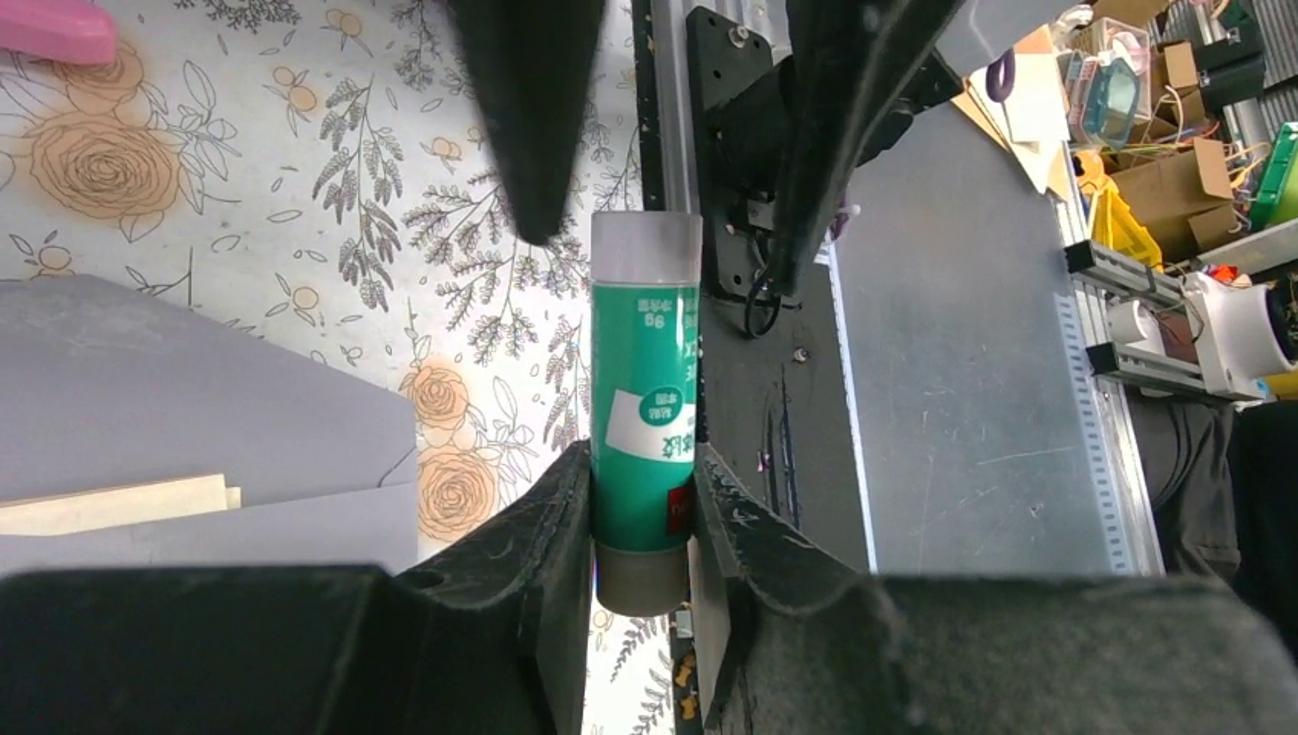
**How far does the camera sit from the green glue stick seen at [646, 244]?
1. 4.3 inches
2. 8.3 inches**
1

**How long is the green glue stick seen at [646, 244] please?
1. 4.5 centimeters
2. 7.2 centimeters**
2

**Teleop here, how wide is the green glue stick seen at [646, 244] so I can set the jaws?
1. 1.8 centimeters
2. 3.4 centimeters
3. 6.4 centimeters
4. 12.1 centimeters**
1

